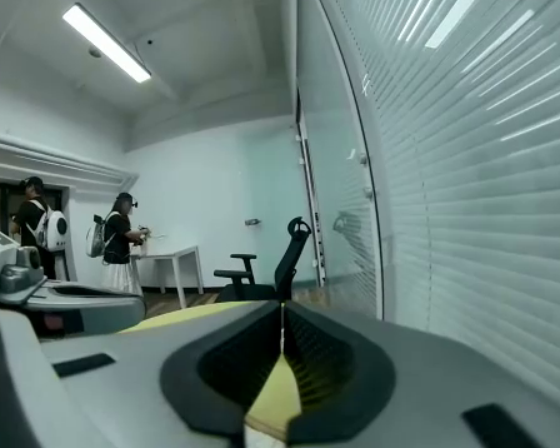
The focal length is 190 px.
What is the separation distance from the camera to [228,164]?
89.65 inches

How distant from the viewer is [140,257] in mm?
2016

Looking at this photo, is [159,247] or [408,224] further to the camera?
[159,247]

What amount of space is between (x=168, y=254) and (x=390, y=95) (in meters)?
2.242

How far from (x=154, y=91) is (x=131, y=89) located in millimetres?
346

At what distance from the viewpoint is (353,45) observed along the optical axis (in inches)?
14.09

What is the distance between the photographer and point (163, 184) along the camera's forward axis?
2.394 metres

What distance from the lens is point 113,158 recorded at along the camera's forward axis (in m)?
2.274

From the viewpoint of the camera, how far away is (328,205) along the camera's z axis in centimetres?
105.4

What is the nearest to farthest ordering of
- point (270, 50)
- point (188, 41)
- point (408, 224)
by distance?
point (408, 224) → point (188, 41) → point (270, 50)

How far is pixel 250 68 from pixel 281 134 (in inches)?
48.55

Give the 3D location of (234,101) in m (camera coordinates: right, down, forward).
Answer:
(-0.639, -1.664, 2.260)

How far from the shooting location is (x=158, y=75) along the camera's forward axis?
1.795 m

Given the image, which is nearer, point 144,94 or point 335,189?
point 335,189

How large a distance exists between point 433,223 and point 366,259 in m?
0.298

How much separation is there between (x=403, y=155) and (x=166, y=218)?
2750 millimetres

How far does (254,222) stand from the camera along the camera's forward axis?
2205 mm

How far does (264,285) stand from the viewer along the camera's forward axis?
152.5 cm

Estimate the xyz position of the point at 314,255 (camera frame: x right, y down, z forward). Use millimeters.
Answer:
(405, 380, 2208)

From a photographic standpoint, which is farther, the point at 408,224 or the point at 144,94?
the point at 144,94

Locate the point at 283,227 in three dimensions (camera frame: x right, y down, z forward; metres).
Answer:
(0.037, 0.038, 2.216)

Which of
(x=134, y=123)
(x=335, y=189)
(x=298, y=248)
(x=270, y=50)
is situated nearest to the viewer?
(x=335, y=189)

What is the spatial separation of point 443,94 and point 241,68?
9.829 ft
